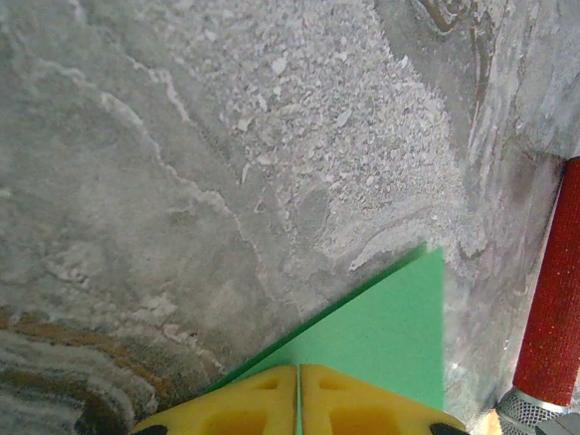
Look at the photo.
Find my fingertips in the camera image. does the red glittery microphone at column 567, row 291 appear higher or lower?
higher
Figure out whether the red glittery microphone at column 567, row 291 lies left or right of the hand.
right
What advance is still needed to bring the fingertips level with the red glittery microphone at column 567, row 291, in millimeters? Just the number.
174
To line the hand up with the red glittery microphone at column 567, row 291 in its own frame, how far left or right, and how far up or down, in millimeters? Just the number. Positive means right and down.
[201, 85]
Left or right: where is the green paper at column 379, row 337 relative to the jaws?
right
